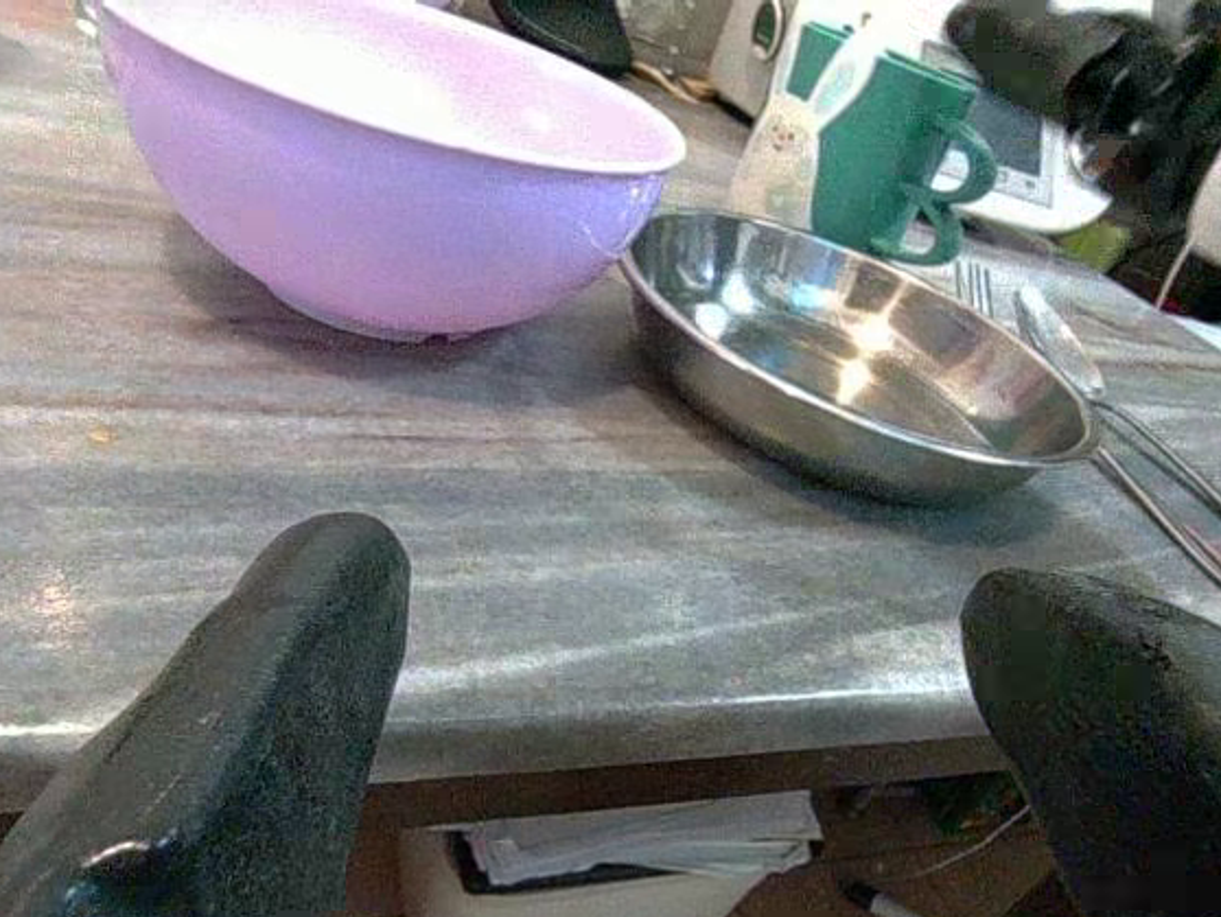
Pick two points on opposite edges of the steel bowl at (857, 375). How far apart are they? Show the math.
True size: about 12.9 cm
Edges: (624, 275), (1063, 463)
Size in the image = sqrt((1063 - 624)^2 + (463 - 275)^2) = 478 px
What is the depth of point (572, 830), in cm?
68.9
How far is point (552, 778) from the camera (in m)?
0.161
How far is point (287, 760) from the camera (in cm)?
6.7
